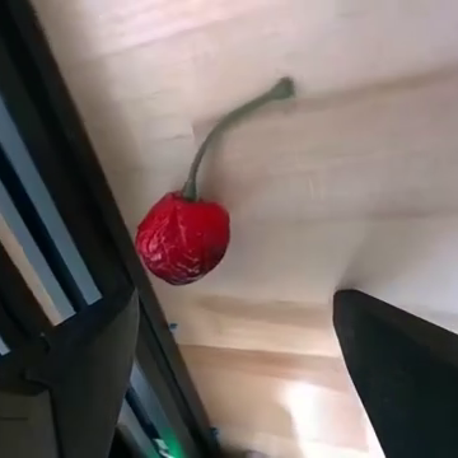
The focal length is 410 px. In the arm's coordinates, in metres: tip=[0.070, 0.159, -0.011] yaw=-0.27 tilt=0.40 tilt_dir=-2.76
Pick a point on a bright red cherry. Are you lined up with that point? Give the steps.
Bright red cherry: at (183, 238)
Where the gripper would land: (234, 286)
Offset right in the image ≈ -0.010 m
Offset up in the image ≈ 0.022 m
Image right, in the arm's axes = (cos(yaw), sin(yaw)) = (cos(-0.27), sin(-0.27)) = (0.964, -0.267)
Image up, in the arm's axes = (-sin(yaw), cos(yaw)) = (0.267, 0.964)
Move = offset right × image right + offset up × image up = -0.010 × (0.964, -0.267) + 0.022 × (0.267, 0.964) = (-0.004, 0.024) m
Target = tip + move = (0.070, 0.159) + (-0.004, 0.024) = (0.066, 0.183) m
Distance to move = √((-0.004)² + 0.024²) = 0.024 m
Lined up (within 0.02 m)? 0.024 ≥ 0.02, so no
